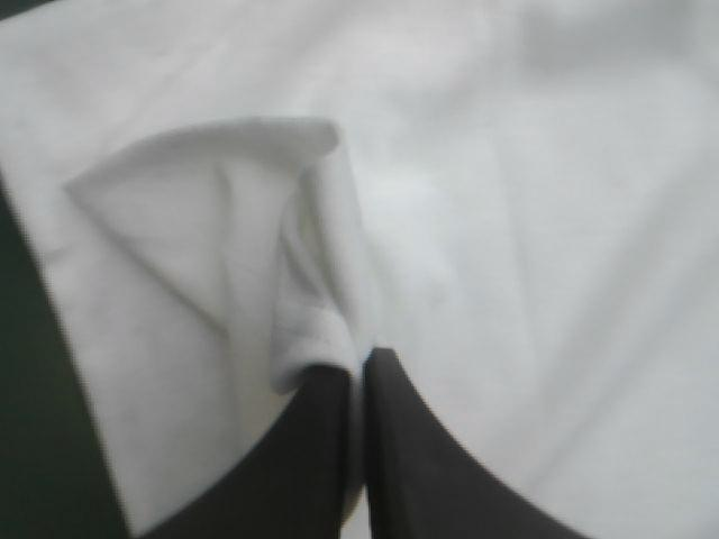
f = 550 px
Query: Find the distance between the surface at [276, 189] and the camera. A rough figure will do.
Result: 16 cm
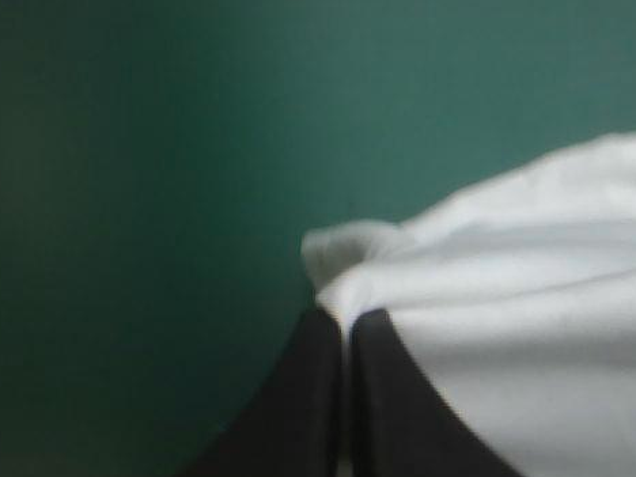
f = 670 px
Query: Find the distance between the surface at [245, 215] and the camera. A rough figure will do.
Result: 40 cm
